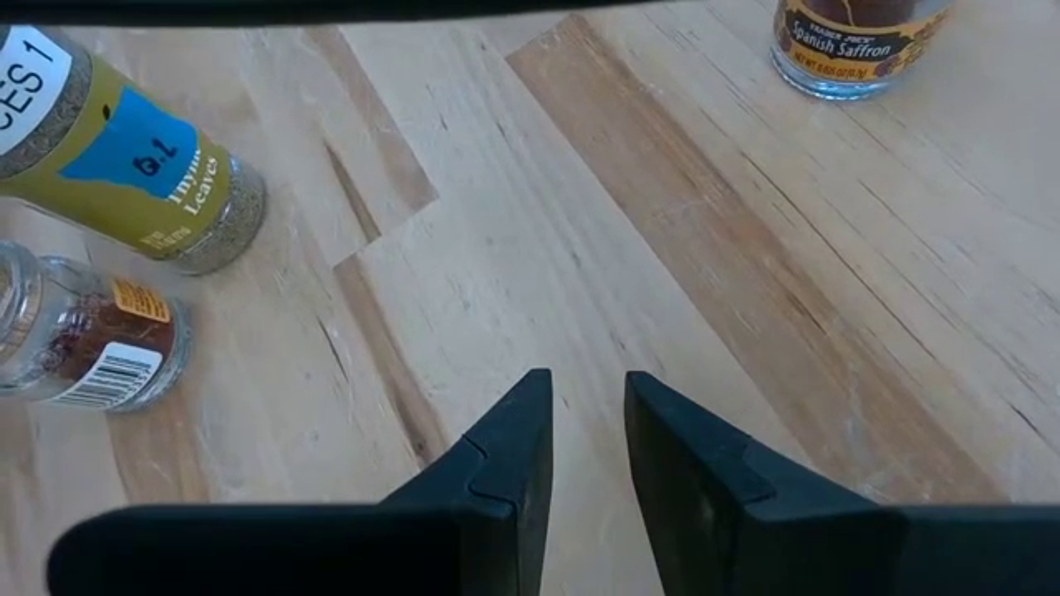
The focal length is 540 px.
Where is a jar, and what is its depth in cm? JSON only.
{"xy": [93, 331], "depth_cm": 14.9}
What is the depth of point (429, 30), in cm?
19.9
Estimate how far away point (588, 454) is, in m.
0.141
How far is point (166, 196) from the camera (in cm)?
15.4
